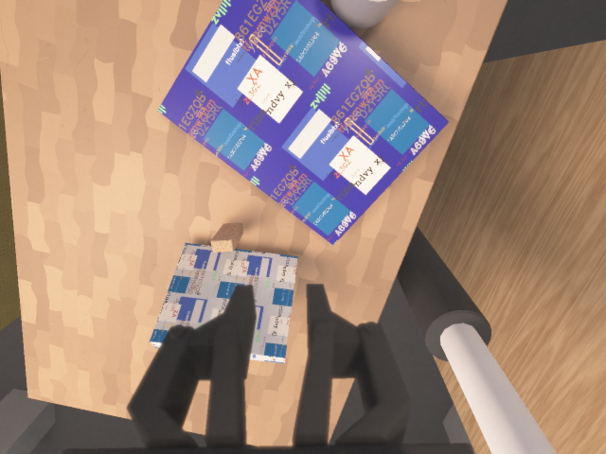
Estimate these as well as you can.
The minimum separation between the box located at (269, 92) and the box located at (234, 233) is 61 millimetres.
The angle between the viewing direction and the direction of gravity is 22°.
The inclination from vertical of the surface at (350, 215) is 90°.
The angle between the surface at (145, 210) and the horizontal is 0°.
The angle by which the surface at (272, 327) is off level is 57°.
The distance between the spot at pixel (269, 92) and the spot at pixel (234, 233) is 165 millimetres.
